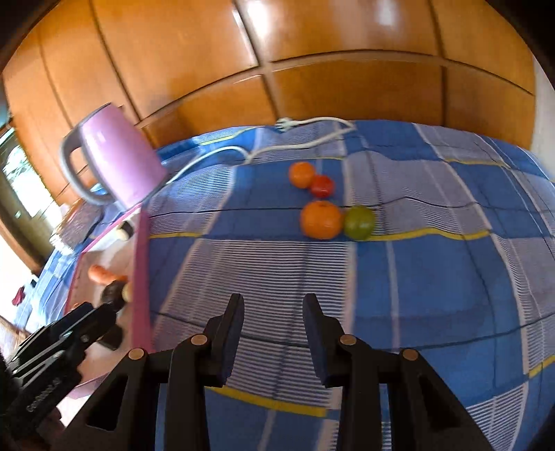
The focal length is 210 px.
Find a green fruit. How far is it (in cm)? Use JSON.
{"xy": [359, 224], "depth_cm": 18.0}
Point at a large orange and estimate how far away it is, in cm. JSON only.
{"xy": [321, 217], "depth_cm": 19.2}
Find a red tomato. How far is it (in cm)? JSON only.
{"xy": [322, 185], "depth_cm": 23.7}
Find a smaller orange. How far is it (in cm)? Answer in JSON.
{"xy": [301, 171], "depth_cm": 25.5}
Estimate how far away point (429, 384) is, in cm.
4.5
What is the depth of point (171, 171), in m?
0.46
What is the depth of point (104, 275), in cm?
23.0
